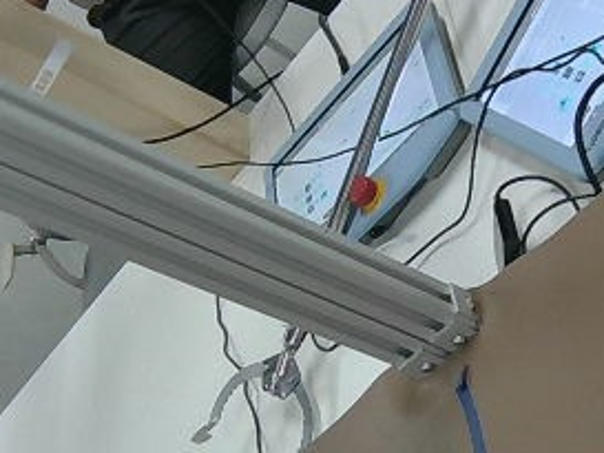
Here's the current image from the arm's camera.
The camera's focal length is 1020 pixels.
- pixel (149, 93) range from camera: 1332 millimetres
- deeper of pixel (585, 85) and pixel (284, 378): pixel (284, 378)
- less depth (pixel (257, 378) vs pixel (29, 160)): pixel (29, 160)
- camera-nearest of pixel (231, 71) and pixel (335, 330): pixel (335, 330)
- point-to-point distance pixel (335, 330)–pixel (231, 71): 1105 millimetres
